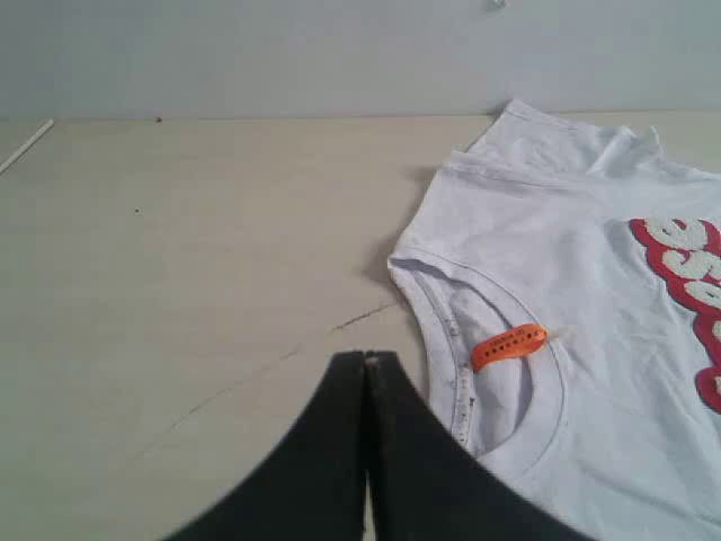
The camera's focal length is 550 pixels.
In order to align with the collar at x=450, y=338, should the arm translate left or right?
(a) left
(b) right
(b)

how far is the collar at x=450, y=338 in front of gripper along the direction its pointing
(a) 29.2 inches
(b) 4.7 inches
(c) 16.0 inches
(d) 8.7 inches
(d)

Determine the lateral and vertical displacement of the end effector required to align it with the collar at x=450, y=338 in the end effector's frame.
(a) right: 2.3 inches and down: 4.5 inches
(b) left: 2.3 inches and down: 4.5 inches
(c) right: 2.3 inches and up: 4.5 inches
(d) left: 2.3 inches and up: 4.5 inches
(a)

